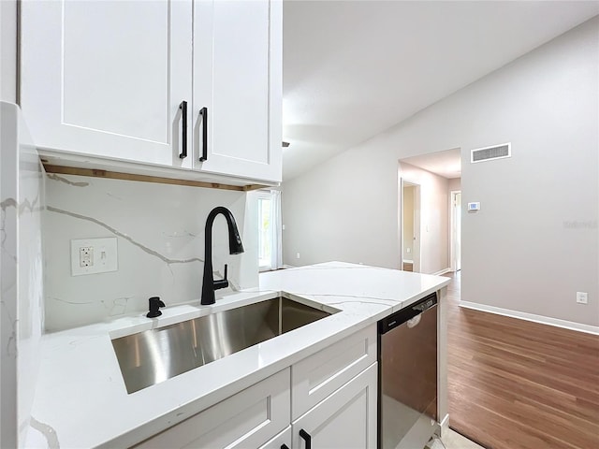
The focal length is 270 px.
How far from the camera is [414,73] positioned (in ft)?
11.0

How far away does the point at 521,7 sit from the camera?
269 cm

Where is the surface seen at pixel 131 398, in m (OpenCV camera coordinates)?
(-0.32, 0.34, 0.51)

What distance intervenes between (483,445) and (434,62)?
368 centimetres

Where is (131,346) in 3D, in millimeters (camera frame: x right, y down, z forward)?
(-570, 414, 904)

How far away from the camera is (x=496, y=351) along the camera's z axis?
246 cm

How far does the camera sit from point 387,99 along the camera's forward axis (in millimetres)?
3811

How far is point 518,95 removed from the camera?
336 cm

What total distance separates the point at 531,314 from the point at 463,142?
2388 mm

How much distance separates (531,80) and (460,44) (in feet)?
3.60

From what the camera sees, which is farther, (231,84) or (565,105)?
(565,105)

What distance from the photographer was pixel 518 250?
3.38 metres

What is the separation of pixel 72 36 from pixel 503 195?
4278mm

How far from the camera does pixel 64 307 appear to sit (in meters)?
0.87

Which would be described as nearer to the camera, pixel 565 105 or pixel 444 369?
pixel 444 369

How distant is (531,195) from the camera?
327 centimetres

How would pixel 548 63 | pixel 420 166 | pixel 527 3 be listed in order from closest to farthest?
pixel 527 3
pixel 548 63
pixel 420 166

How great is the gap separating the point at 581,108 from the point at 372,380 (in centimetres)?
393

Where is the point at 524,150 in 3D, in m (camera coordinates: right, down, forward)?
(2.80, -0.93, 3.32)

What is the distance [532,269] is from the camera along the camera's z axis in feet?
10.8

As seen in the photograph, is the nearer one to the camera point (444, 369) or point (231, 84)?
point (231, 84)

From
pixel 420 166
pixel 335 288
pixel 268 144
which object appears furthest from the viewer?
pixel 420 166

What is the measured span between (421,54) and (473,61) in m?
0.76
